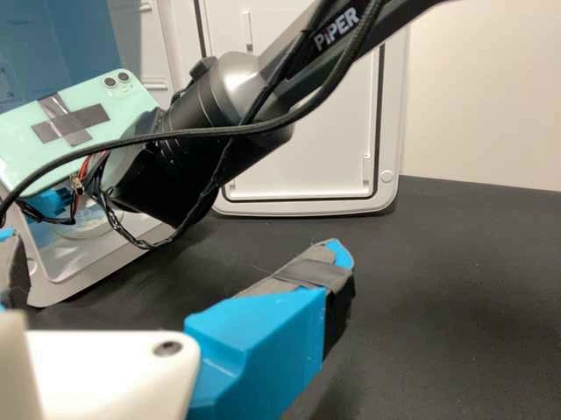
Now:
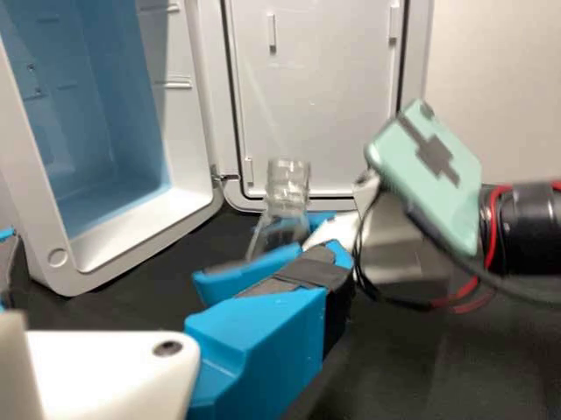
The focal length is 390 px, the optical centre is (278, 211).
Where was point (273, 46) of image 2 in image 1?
[249, 45]
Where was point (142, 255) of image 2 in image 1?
[118, 262]
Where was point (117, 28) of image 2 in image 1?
[90, 29]
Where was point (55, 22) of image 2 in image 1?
[27, 24]
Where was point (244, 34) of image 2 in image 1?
[220, 32]
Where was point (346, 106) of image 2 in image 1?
[326, 105]
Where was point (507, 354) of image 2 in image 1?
[491, 358]
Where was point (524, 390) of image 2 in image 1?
[508, 396]
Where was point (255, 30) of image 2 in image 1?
[230, 28]
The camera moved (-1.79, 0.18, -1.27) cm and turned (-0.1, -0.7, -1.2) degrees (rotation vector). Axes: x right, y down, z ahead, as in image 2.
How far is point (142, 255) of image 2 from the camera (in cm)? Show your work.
Same point in image 1: (118, 262)
Lens distortion: small
Corrected for the turn = (118, 262) rotated by (0.1, 0.7, 1.2) degrees = (123, 258)
Parallax in x = 123 − 142 = -19 px
Pixels from centre = 123 − 278 = -155 px
Depth = (focal length × move right − pixels from centre × move ahead) / parallax = (390 × (-1.79) − (-155) × (-1.27)) / (-19) = (-698.1 − 196.85) / (-19) = -894.95 / (-19) = 47.1 cm
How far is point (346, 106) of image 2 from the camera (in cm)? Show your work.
Same point in image 1: (326, 105)
Lens distortion: small
Corrected for the turn = (326, 105) rotated by (0.1, 0.7, 1.2) degrees = (333, 105)
Parallax in x = 333 − 346 = -13 px
Pixels from centre = 333 − 278 = 55 px
Depth = (focal length × move right − pixels from centre × move ahead) / parallax = (390 × (-1.79) − 55 × (-1.27)) / (-13) = (-698.1 − (-69.85)) / (-13) = -628.25 / (-13) = 48.3 cm
